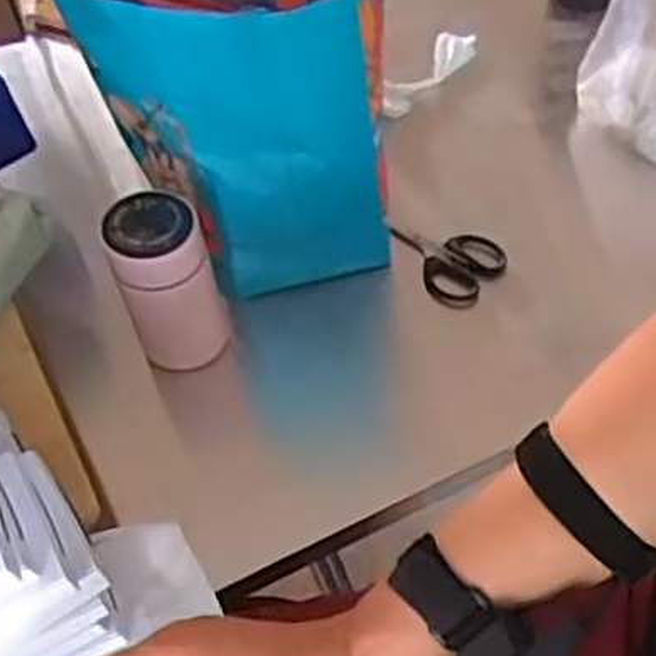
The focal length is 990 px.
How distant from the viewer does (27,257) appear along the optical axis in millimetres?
748

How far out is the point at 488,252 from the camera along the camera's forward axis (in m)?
0.828

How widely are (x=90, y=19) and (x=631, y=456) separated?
45.1 cm

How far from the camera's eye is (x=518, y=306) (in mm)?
813

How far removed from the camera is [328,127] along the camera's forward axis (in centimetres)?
69.9

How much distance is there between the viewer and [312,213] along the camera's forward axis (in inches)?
29.88

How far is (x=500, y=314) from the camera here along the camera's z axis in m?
0.812

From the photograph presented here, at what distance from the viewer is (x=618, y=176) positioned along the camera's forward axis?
876 millimetres

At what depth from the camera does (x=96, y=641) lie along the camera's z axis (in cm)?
57.5

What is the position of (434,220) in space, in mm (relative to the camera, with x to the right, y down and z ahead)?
(91, -88, 841)

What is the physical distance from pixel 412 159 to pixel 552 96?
0.559 feet

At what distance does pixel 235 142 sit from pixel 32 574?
335mm

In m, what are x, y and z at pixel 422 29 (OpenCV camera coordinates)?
(0.105, -0.311, 1.093)

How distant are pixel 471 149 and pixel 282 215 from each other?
22.0 cm

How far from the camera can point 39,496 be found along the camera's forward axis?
1.769ft

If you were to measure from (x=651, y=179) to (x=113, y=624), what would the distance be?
59.1 cm

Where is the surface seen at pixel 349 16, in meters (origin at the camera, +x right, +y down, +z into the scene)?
(0.017, -0.187, 0.639)
